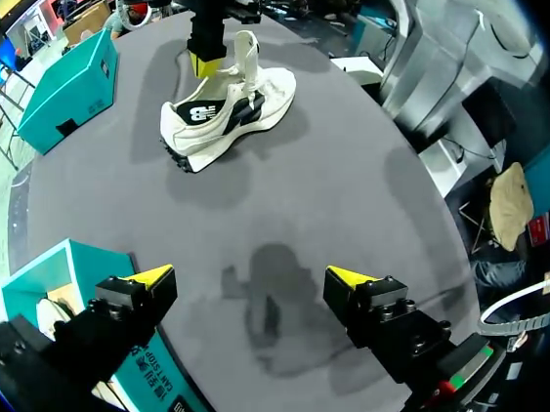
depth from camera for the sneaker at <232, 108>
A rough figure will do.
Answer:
Around 11 inches.
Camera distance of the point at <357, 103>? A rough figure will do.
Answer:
Around 17 inches.
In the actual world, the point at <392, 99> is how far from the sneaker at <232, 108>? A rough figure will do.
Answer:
Around 27 inches.
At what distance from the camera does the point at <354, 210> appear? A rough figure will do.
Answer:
Around 13 inches.
